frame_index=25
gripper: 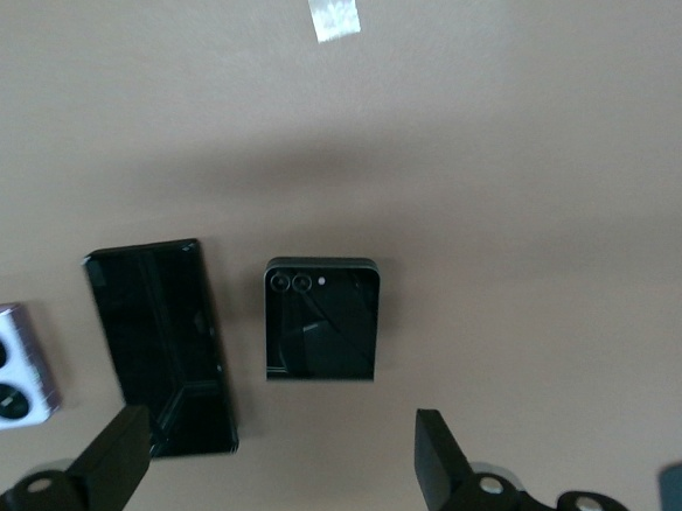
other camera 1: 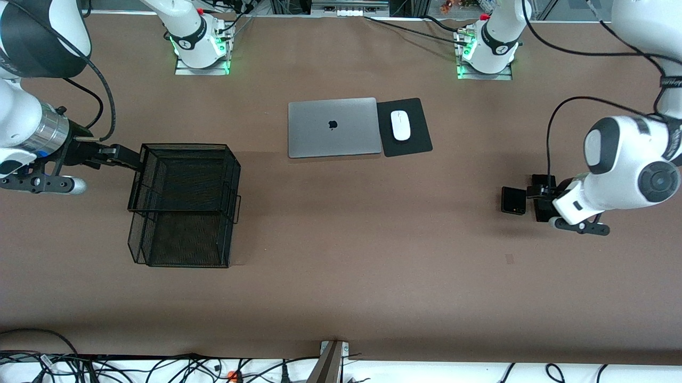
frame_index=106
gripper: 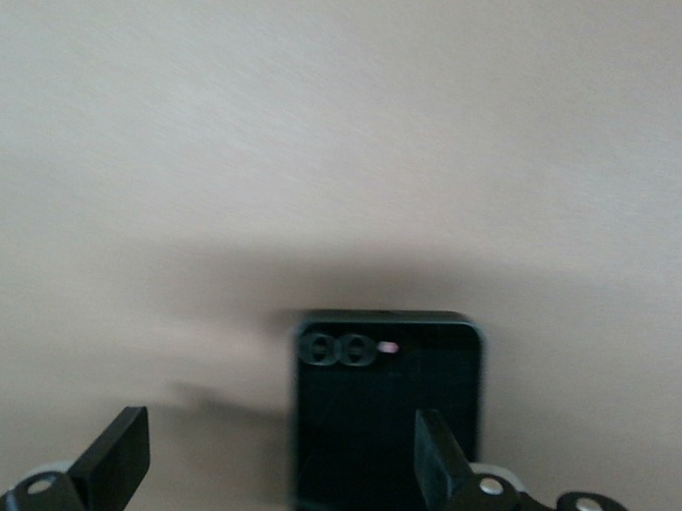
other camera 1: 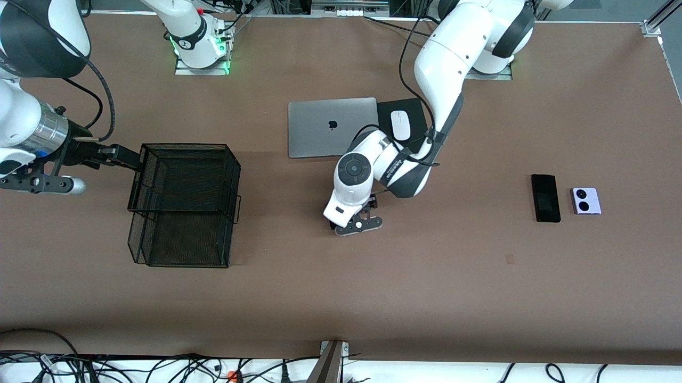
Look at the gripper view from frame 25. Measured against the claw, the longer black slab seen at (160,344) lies left.
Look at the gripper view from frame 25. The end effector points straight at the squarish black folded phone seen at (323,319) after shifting 17 millimeters to the right and 8 millimeters up.
